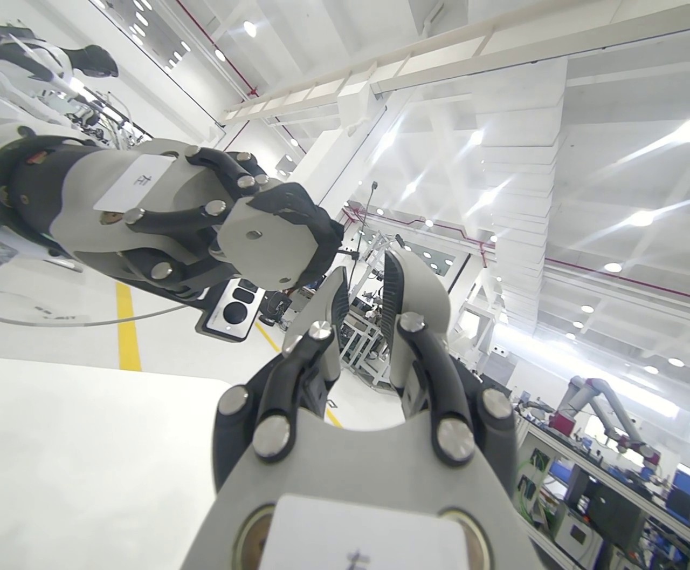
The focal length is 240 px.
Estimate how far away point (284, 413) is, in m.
0.063
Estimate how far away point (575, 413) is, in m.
2.549
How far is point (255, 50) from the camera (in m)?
5.137
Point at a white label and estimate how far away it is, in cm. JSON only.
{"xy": [312, 533], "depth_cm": 4.6}
